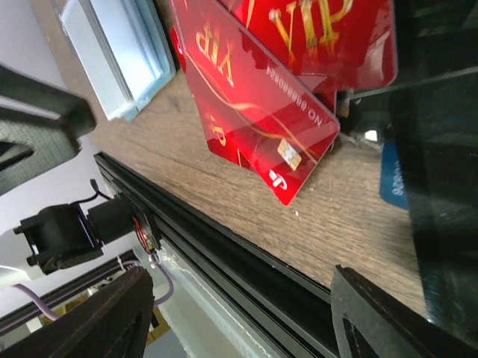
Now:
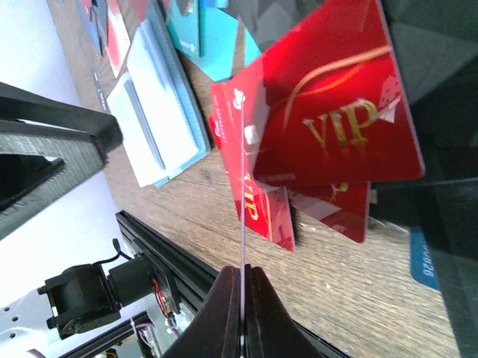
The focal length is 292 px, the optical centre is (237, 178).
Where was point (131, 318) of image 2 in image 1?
[117, 256]
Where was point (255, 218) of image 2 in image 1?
[224, 143]
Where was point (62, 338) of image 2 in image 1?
[46, 273]
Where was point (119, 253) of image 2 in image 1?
[98, 193]
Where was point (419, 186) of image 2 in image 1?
[396, 89]
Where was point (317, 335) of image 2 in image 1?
[286, 262]
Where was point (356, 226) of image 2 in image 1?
[325, 144]
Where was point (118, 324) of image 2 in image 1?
[105, 262]
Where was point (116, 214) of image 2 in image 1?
[95, 155]
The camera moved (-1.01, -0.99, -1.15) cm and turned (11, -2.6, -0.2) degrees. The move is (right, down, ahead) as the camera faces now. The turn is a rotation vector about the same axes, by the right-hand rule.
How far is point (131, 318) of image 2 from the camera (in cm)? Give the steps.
Match in image 1: (117, 256)
Lens distortion: small
With the camera's turn undone = (117, 256) rotated by (-11, 2.6, 0.2) degrees = (124, 318)
Parallax in x = 124 - 131 = -7 px, too small to triangulate
Estimated depth ≈ 76.8 cm
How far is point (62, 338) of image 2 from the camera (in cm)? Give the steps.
Match in image 1: (46, 273)
Lens distortion: small
With the camera's turn undone = (46, 273) rotated by (-11, 2.6, 0.2) degrees = (49, 335)
Parallax in x = 49 - 62 = -13 px
Pixels from centre = 49 - 237 = -188 px
Depth = (focal length * move right - pixels from centre * move ahead) / parallax = (292 * (-1.01) - (-188) * (-1.15)) / (-13) = (-294.92 - 216.2) / (-13) = -511.12 / (-13) = 39.3 cm
